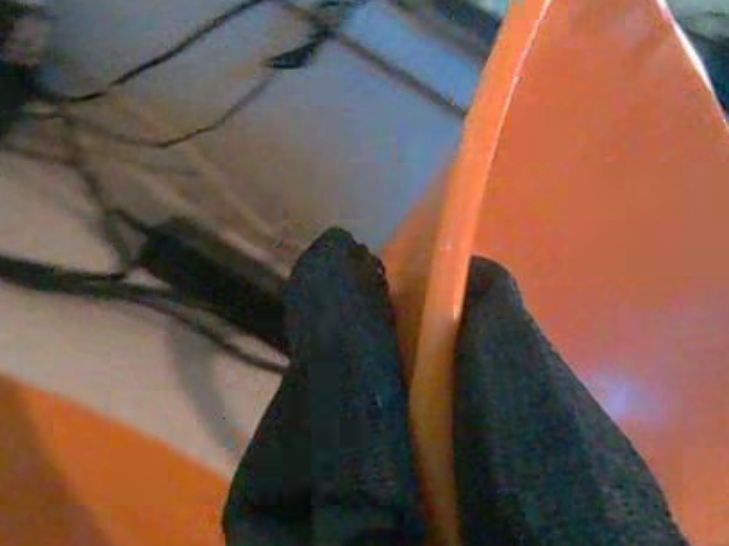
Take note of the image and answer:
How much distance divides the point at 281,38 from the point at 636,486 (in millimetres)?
444

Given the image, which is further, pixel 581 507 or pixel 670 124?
pixel 670 124

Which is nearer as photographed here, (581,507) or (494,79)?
(581,507)

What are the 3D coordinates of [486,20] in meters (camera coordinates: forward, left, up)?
(0.410, -0.070, 0.145)

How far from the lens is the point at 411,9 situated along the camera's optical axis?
445mm

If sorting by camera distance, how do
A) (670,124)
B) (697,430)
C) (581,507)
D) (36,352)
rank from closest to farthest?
(581,507) → (670,124) → (697,430) → (36,352)

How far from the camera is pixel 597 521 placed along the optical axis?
58 mm

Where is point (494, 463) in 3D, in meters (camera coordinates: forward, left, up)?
(0.062, -0.011, -0.016)

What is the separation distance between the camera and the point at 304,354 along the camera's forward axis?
7.3cm

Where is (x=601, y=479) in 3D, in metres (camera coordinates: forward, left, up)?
(0.061, -0.020, -0.017)

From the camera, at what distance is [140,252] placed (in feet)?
1.486

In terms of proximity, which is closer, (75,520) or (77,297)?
(75,520)

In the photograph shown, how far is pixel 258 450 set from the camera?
66 millimetres

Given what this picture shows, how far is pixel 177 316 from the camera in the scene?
1.412 feet

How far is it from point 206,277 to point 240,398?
93 mm

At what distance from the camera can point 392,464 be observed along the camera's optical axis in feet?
0.200

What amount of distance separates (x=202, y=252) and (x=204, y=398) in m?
0.113

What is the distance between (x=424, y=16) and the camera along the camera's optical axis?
0.446 metres

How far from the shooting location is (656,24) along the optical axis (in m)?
0.143

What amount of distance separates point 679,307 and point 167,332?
0.285 m

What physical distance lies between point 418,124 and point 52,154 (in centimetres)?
25.1

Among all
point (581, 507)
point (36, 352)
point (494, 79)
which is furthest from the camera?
point (36, 352)
